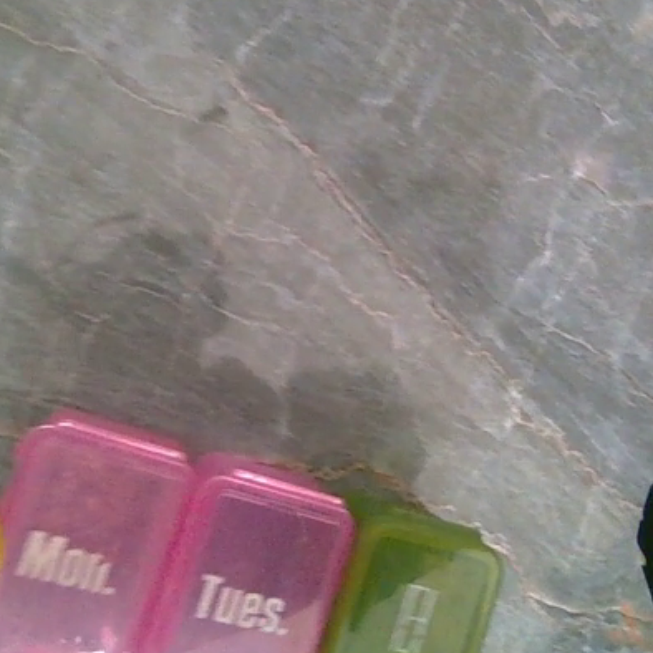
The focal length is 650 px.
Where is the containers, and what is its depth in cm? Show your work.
Position in the image: (257, 564)
Opposite edges: (170, 557), (331, 607)
Size in pixels = √((331 - 170)² + (607 - 557)²) = 169 px
Actual size ≈ 2.9 cm
Depth = focal length · actual size / size in pixels = 650 · 2.9 / 169 = 11.2 cm
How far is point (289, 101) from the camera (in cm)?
13.4
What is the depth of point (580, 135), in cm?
15.0
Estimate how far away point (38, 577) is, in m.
0.102
